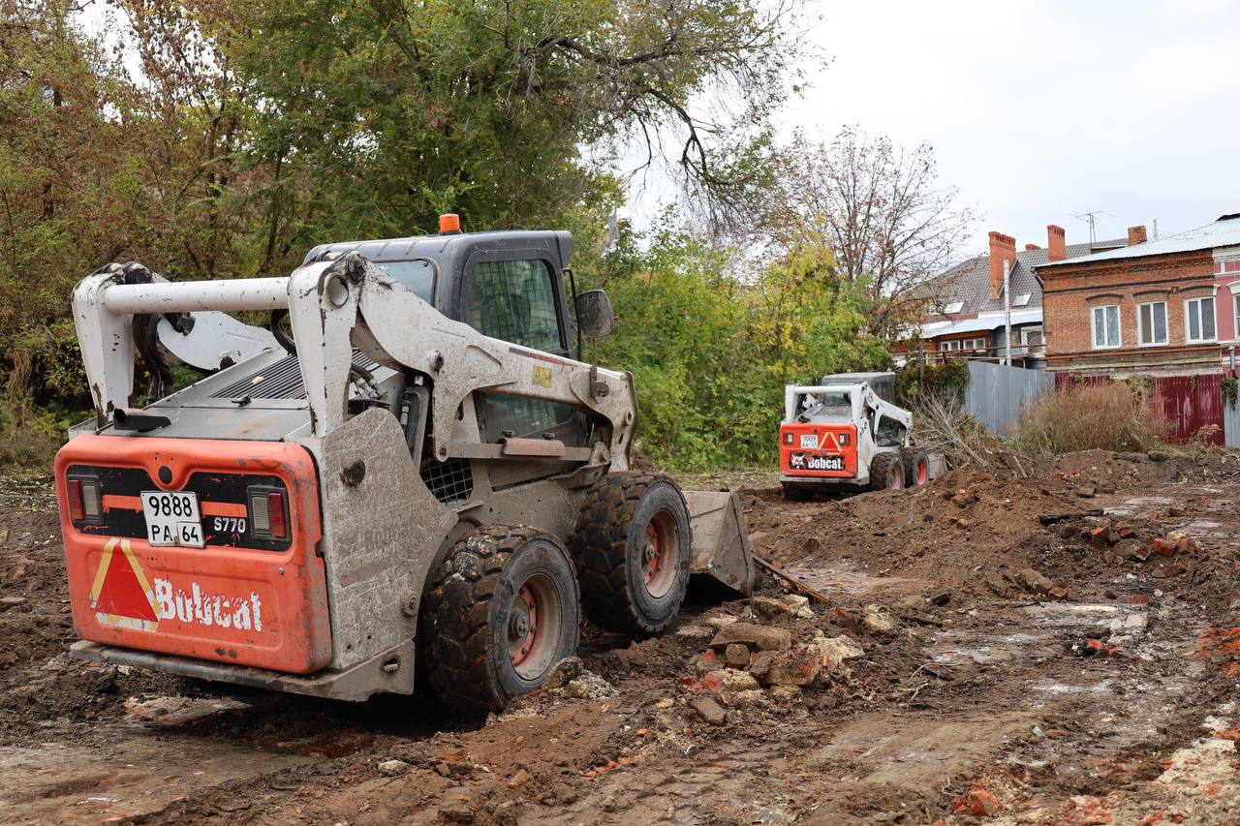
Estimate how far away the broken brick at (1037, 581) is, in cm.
940.6
